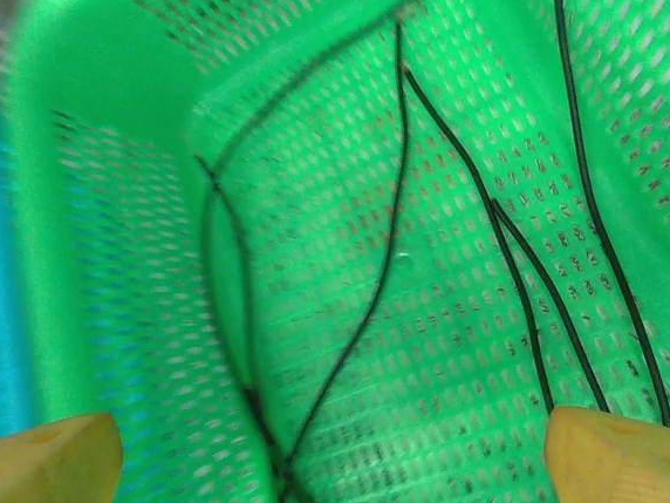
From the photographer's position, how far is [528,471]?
0.190 meters

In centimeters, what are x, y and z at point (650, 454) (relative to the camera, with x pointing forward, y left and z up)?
(7.1, -4.9, -3.2)

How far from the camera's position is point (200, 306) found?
0.242m

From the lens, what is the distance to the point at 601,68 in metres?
0.183

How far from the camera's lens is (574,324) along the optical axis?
0.634 feet

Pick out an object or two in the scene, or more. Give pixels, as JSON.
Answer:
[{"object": "black cables", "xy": [396, 215]}]

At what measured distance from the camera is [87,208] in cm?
20.9

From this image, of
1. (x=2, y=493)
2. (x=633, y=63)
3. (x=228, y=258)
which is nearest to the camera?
(x=2, y=493)

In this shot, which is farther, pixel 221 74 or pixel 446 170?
pixel 221 74

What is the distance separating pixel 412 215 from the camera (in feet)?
0.750

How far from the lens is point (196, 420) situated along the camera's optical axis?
206mm

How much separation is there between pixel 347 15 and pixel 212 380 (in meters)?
0.212

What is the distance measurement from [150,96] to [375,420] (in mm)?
216

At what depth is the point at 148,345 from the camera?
20.3 centimetres

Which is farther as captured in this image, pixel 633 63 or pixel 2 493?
pixel 633 63

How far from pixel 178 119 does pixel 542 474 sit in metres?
0.266

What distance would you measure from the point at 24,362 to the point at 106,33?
169 millimetres

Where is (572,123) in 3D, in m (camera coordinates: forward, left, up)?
(0.200, -0.103, 0.056)
